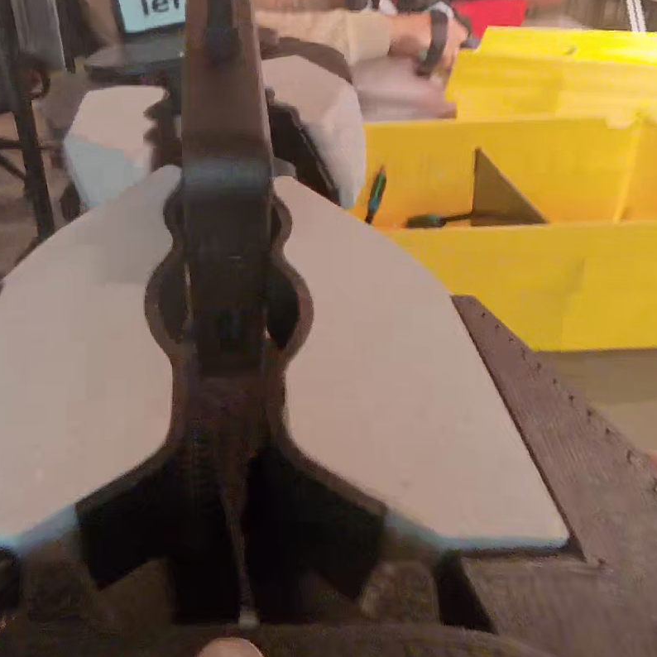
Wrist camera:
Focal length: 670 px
the spot at pixel (461, 215) distance from lens (centimeters) = 61.8
the spot at pixel (464, 274) z-depth (centimeters) = 42.9
sensor-to-spot at pixel (63, 431) distance (centimeters) = 7.3
depth to the spot at pixel (523, 378) (centimeters) = 8.8
depth at the spot at pixel (520, 472) (centimeters) = 7.7
distance from camera to the spot at pixel (491, 497) (centimeters) = 7.5
estimated depth of the spot at pixel (558, 644) (centimeters) = 6.5
